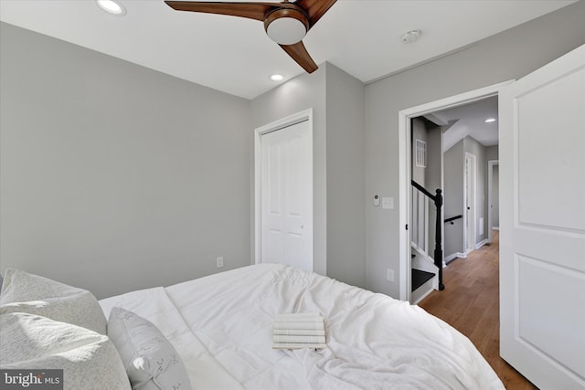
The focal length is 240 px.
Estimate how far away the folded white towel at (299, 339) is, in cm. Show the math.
Endpoints: (273, 339), (325, 340)
Physical size ≈ 21.8 cm
Size in the image = √((325 - 273)² + (340 - 339)²) = 52 px
Depth = focal length × physical size / size in the image = 240 × 21.8 / 52 = 100.6 cm
